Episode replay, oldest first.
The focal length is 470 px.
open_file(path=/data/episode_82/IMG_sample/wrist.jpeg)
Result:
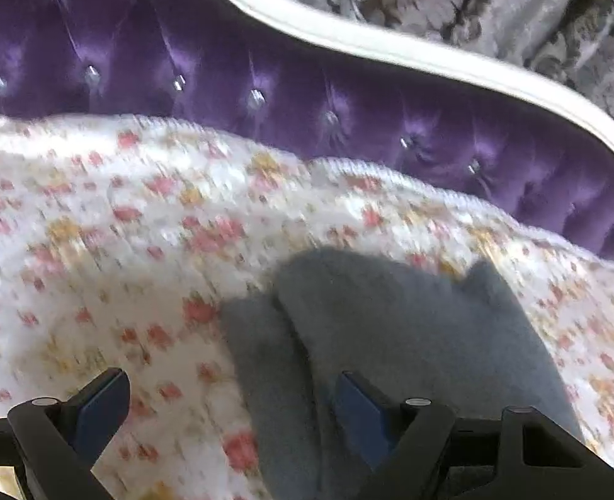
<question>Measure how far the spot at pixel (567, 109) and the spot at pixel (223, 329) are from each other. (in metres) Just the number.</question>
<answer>0.550</answer>
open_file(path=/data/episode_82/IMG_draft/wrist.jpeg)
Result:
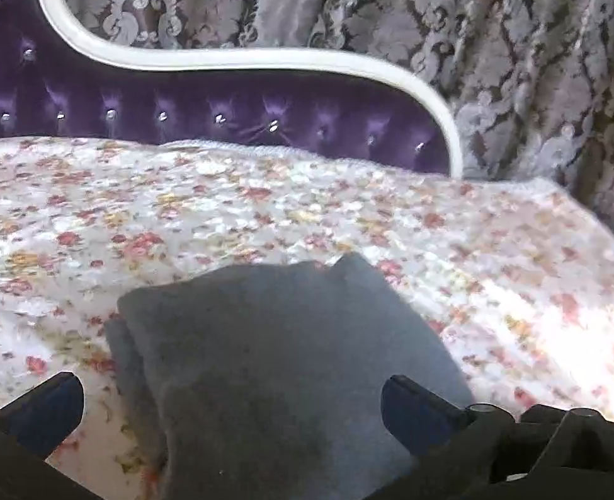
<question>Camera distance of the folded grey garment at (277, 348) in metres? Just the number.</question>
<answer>0.265</answer>
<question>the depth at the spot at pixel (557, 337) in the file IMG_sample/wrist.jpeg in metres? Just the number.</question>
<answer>0.415</answer>
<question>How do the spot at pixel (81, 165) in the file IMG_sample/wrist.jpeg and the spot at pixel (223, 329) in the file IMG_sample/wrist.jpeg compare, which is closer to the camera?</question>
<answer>spot at pixel (223, 329) in the file IMG_sample/wrist.jpeg</answer>
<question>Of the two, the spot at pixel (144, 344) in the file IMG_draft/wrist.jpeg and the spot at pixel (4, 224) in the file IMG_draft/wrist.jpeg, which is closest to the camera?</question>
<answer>spot at pixel (144, 344) in the file IMG_draft/wrist.jpeg</answer>
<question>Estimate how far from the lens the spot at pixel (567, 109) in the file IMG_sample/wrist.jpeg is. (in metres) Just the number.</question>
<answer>0.552</answer>
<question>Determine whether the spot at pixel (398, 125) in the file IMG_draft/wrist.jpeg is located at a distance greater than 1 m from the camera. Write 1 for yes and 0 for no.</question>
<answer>0</answer>
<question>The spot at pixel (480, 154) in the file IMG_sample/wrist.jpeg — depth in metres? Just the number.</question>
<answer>0.556</answer>
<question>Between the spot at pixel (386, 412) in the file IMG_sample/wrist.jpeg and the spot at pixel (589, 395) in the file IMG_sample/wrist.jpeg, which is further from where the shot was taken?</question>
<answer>spot at pixel (589, 395) in the file IMG_sample/wrist.jpeg</answer>
